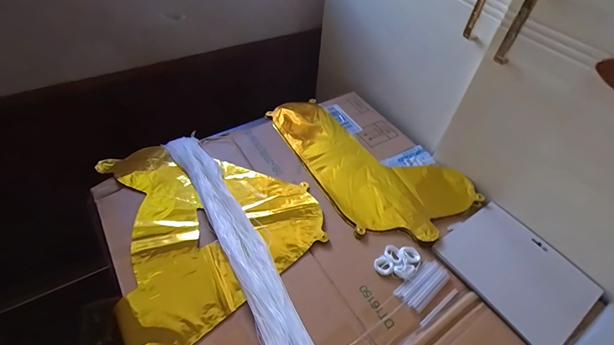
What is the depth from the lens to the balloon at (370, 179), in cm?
62.8
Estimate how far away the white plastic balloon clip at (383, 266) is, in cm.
47.9
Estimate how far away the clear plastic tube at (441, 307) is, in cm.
44.7
